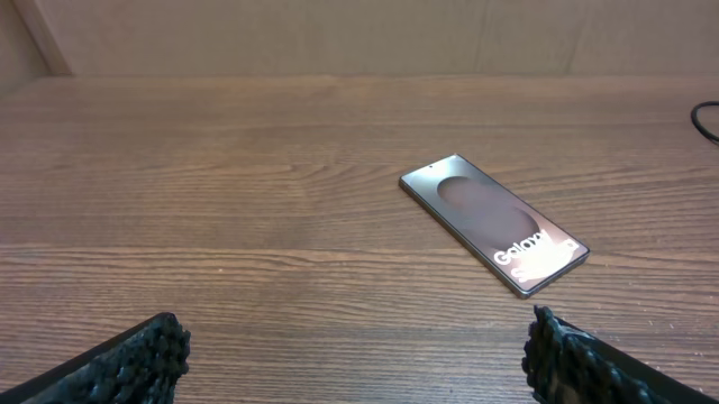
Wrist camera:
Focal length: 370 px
<question>Camera-wise, the surface at (343, 282) or the surface at (56, 165), which is closer?
A: the surface at (343, 282) B: the surface at (56, 165)</question>
<answer>A</answer>
<question>Find the depth of the surface at (494, 238).
A: 30.6 cm B: 214.8 cm C: 58.6 cm D: 112.2 cm</question>
<answer>A</answer>
<question>Checking: how far is the surface at (21, 182) from my camera right now?
A: 76.5 cm B: 39.5 cm</question>
<answer>B</answer>
<question>Out of the surface at (163, 295) and the surface at (121, 218), which one is the farther away?
A: the surface at (163, 295) B: the surface at (121, 218)</question>
<answer>B</answer>
<question>Where along the depth axis is the surface at (83, 311), counting from the camera?
A: 19.4 cm B: 38.2 cm C: 27.2 cm D: 13.8 cm</question>
<answer>C</answer>
<question>need distance the surface at (343, 282) to the surface at (163, 295)
A: 65.7 cm B: 13.9 cm C: 30.3 cm</question>
<answer>B</answer>
